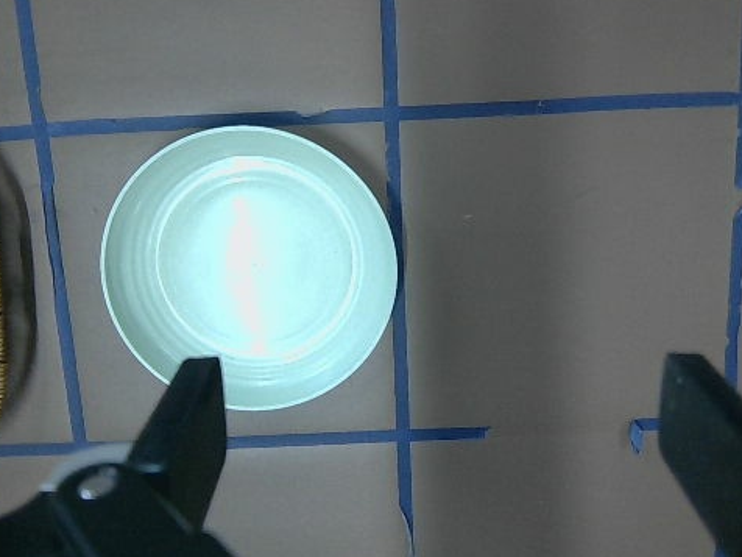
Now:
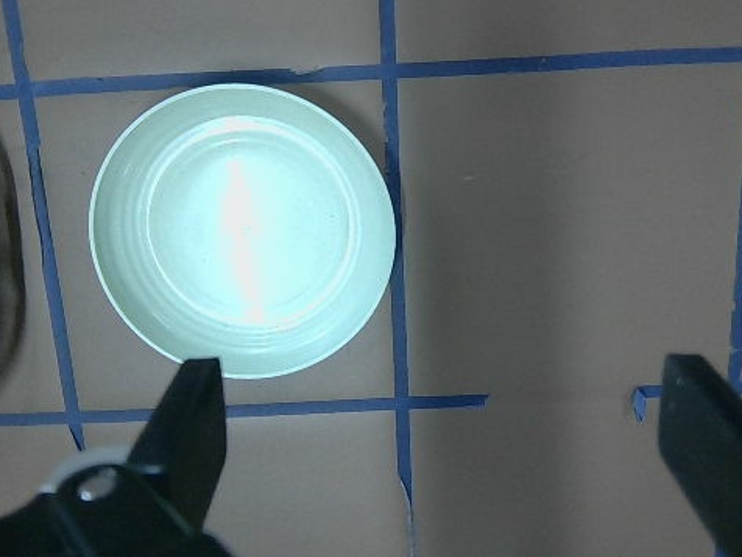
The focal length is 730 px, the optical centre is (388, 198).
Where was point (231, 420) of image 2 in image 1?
[234, 449]
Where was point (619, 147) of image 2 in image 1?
[614, 187]
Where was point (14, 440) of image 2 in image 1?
[23, 471]
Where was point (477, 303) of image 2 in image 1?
[477, 338]
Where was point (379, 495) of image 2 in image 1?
[380, 527]
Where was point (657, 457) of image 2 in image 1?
[653, 491]
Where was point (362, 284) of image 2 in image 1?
[364, 319]
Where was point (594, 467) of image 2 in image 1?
[592, 500]
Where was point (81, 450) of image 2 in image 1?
hidden
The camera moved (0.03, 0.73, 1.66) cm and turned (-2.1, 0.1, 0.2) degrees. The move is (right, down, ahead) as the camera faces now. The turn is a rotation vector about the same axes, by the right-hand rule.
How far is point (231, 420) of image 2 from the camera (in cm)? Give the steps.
Match in image 1: (234, 449)
Lens distortion: small
Without the rotation = (234, 449) rotated by (2.1, -0.1, -0.2) degrees = (235, 420)
Disparity in x = 235 - 231 = 4 px, too small to triangulate
Estimated depth ≈ 52.9 cm
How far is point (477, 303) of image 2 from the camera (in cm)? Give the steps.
Match in image 1: (477, 338)
Lens distortion: small
Without the rotation = (477, 338) rotated by (2.1, -0.1, -0.2) degrees = (476, 310)
Disparity in y = 310 - 303 = 7 px, too small to triangulate
Estimated depth ≈ 51.0 cm
